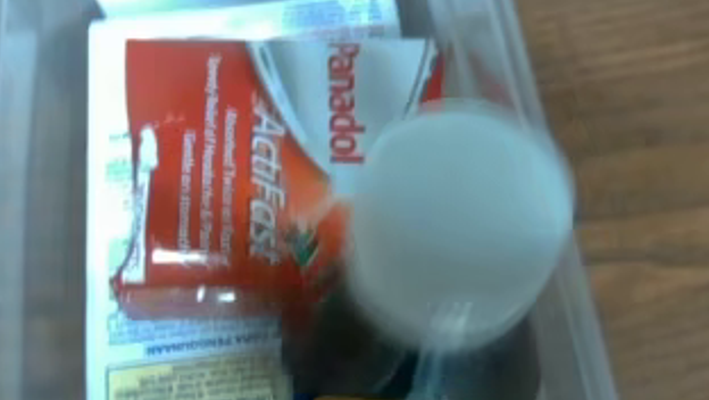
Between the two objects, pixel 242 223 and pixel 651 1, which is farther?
pixel 651 1

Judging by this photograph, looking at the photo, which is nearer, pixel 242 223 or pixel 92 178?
pixel 242 223

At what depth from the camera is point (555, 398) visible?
22.5 cm

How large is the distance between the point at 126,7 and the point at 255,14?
4.3 cm

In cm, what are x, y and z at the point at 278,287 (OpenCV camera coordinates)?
(-1.8, 2.1, 17.6)

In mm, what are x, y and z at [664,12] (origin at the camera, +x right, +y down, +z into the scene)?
(118, -71, 279)

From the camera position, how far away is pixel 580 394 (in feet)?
0.740

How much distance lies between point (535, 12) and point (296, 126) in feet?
0.447

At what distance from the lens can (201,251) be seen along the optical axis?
17.4 cm

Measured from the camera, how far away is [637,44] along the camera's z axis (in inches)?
10.79

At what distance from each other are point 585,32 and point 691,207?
0.076 m

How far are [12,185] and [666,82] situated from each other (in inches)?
8.64

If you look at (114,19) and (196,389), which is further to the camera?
(114,19)

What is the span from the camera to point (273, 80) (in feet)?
0.624

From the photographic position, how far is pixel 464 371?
0.500 feet

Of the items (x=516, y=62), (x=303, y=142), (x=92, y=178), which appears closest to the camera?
(x=516, y=62)

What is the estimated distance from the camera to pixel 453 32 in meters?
0.193

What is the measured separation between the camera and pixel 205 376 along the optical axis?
0.192 m

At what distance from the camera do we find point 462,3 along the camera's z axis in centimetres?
18.3

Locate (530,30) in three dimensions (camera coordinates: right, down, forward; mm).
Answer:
(66, -63, 276)

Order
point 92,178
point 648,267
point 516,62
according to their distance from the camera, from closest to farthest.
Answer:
point 516,62 → point 92,178 → point 648,267

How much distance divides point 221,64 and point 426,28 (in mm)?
65

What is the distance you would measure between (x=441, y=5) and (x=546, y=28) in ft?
0.300
